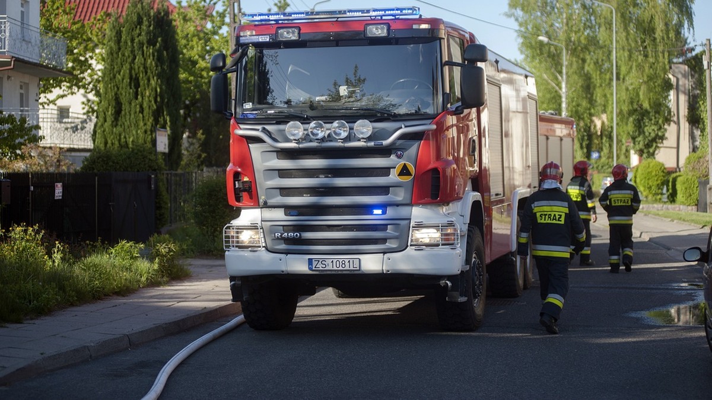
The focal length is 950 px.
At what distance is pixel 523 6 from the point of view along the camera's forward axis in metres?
61.1

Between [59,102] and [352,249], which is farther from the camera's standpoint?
[59,102]

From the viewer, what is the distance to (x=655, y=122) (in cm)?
5509

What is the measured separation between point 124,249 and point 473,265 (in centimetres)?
621

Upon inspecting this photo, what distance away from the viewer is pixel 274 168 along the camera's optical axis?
9352 millimetres

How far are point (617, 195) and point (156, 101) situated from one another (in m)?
15.6

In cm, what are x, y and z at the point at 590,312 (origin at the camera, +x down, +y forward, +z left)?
(135, 1141, -282)

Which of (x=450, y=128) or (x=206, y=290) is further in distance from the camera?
(x=206, y=290)

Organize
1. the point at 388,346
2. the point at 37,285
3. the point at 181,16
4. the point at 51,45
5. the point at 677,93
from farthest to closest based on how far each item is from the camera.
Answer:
the point at 677,93 > the point at 181,16 > the point at 51,45 > the point at 37,285 > the point at 388,346

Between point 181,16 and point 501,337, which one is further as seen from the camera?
point 181,16

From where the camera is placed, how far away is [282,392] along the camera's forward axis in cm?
704

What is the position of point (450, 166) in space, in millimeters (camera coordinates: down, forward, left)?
(-322, 9164, -916)

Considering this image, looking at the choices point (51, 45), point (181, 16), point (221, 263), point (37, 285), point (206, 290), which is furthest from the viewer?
point (181, 16)

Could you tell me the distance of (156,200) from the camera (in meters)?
20.9

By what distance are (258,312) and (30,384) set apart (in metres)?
3.06

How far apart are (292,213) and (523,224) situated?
2.59 metres

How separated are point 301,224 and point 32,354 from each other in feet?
9.11

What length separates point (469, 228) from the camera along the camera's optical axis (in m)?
9.83

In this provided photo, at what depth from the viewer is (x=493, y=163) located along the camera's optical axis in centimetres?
1145

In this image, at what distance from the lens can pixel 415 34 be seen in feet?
30.9

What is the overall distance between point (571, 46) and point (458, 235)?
51407 millimetres

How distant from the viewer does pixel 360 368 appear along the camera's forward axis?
790 centimetres

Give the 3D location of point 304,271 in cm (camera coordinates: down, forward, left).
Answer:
(70, 923, 50)
